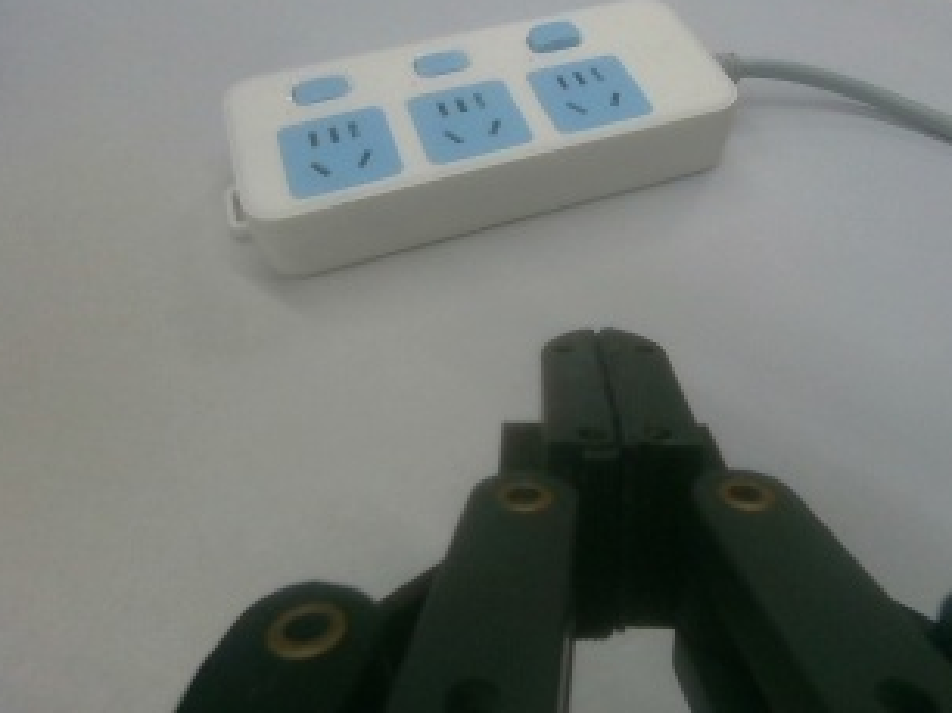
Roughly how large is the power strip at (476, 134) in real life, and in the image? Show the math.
Real size: about 16.5 cm
Opposite edges: (237, 185), (730, 80)
Apparent size = sqrt((730 - 237)^2 + (185 - 80)^2) = 504 px
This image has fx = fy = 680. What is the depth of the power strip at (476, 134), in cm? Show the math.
Distance from the camera = focal length * real size / apparent size = 680 * 16.5 / 504 = 22.3 cm
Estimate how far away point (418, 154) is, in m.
0.211
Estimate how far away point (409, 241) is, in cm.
22.1
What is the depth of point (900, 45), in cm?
29.8
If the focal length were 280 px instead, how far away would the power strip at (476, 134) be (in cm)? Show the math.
Distance from the camera = focal length * real size / apparent size = 280 * 16.5 / 504 = 9.2 cm
